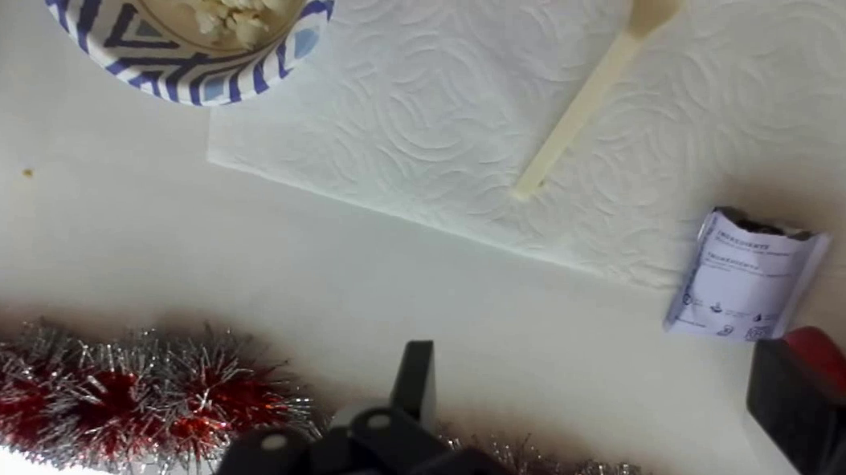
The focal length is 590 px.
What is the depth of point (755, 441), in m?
0.335
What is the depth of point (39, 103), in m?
0.323
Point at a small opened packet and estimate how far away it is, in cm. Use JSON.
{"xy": [745, 281], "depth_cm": 28.6}
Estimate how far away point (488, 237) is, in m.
0.314
